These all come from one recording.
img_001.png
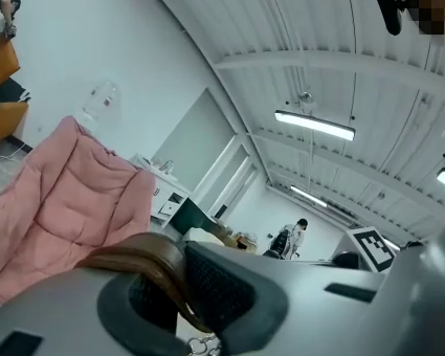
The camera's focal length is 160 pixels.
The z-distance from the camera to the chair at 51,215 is 0.42 m.
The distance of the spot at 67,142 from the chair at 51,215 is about 0.34 m.
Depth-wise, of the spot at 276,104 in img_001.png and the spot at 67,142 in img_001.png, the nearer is the spot at 67,142 in img_001.png.
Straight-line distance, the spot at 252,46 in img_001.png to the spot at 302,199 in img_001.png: 4.29 m.
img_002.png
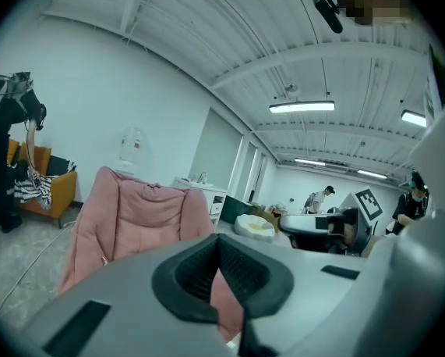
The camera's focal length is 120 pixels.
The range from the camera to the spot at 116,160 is 1.15 m.
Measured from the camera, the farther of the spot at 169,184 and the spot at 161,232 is the spot at 169,184.
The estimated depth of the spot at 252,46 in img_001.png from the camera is 1.75 m.
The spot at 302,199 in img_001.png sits 4.77 m from the camera.
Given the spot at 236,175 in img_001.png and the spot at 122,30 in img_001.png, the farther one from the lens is the spot at 236,175 in img_001.png.
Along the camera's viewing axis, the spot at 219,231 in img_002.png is 2.20 m out.
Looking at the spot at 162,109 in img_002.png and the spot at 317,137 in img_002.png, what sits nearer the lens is the spot at 162,109 in img_002.png.
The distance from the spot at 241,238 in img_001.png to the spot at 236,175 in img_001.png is 1.66 m.
